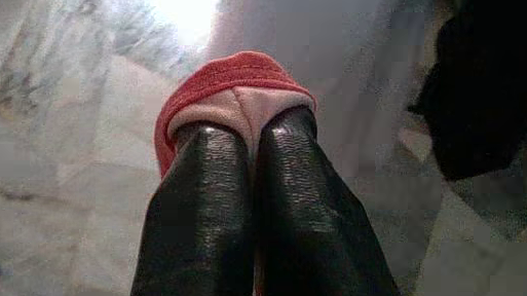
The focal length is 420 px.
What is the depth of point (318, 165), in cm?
6.7
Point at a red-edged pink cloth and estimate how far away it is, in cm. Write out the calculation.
Pixel: (218, 94)
Edges: (155, 130), (295, 81)
Span in the image = √((295 - 155)² + (130 - 81)²) = 148 px
True span ≈ 3.1 cm
Distance = focal length × true span / span in the image = 420 × 3.1 / 148 = 8.8 cm
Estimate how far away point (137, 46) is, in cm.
117.5
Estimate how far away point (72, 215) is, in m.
0.815
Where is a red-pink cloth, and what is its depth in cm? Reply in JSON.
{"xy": [253, 69], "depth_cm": 8.8}
